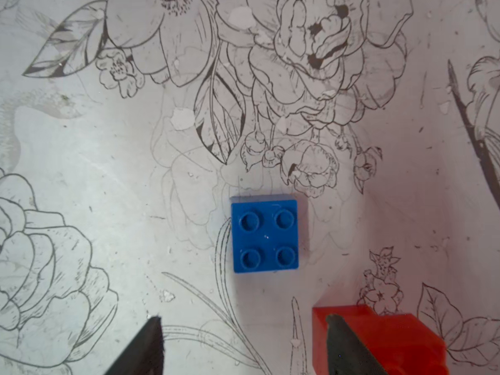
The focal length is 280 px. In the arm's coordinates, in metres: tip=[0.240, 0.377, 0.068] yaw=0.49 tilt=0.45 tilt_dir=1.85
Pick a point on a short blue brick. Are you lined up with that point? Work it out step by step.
Short blue brick: at (265, 235)
Going straight down, the gripper lands at: (236, 271)
Error right in the image ≈ 0.011 m
Error up in the image ≈ 0.023 m
Image right, in the arm's axes = (cos(yaw), sin(yaw)) = (cos(0.49), sin(0.49)) = (0.882, 0.471)
Image up, in the arm's axes = (-sin(yaw), cos(yaw)) = (-0.471, 0.882)
Move = error right × image right + error up × image up = 0.011 × (0.882, 0.471) + 0.023 × (-0.471, 0.882) = (-0.001, 0.025) m
New position = tip + move = (0.240, 0.377) + (-0.001, 0.025) = (0.239, 0.402) m
Length of the move = √((-0.001)² + 0.025²) = 0.025 m
Lined up (within 0.02 m)? 0.025 ≥ 0.02, so no
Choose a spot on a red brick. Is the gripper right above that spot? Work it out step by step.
Red brick: at (411, 348)
Going straight down, the gripper lands at: (236, 271)
Error right in the image ≈ 0.063 m
Error up in the image ≈ -0.011 m
Image right, in the arm's axes = (cos(yaw), sin(yaw)) = (cos(0.49), sin(0.49)) = (0.882, 0.471)
Image up, in the arm's axes = (-sin(yaw), cos(yaw)) = (-0.471, 0.882)
Move = error right × image right + error up × image up = 0.063 × (0.882, 0.471) + (-0.011) × (-0.471, 0.882) = (0.061, 0.020) m
New position = tip + move = (0.240, 0.377) + (0.061, 0.020) = (0.301, 0.397) m
Length of the move = √(0.061² + 0.020²) = 0.064 m
Lined up (within 0.02 m)? 0.064 ≥ 0.02, so no
